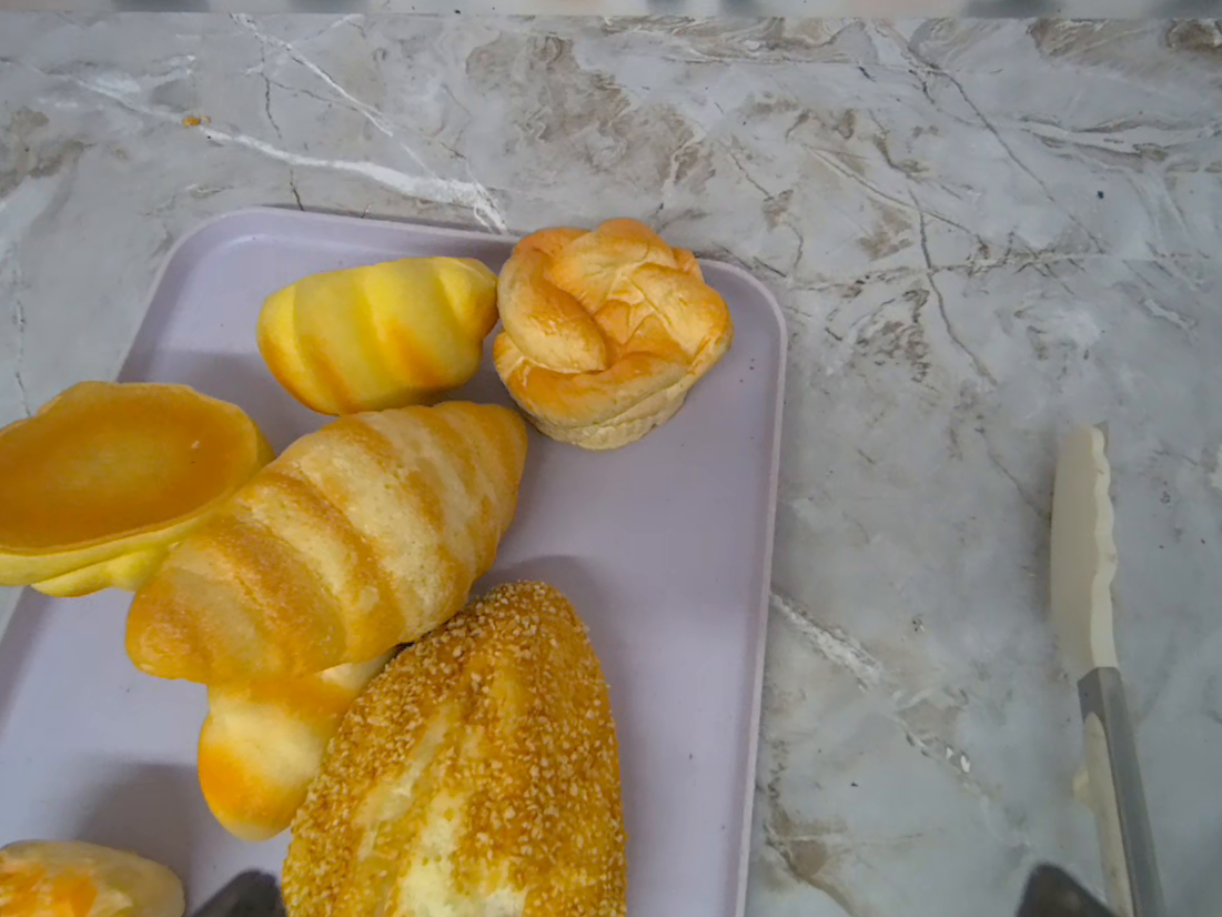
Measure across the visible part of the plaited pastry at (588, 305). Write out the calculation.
Real span: about 8.4 cm
Edges: (536, 232), (668, 418)
Span in the image = sqrt((668 - 536)^2 + (418 - 232)^2) = 228 px
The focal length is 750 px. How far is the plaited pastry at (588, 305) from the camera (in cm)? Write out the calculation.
Depth = focal length * real span / span in the image = 750 * 8.4 / 228 = 27.6 cm
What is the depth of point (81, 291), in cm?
33.3
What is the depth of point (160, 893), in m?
0.224
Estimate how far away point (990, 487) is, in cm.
29.6
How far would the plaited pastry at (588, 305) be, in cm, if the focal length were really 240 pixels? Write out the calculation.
Depth = focal length * real span / span in the image = 240 * 8.4 / 228 = 8.8 cm
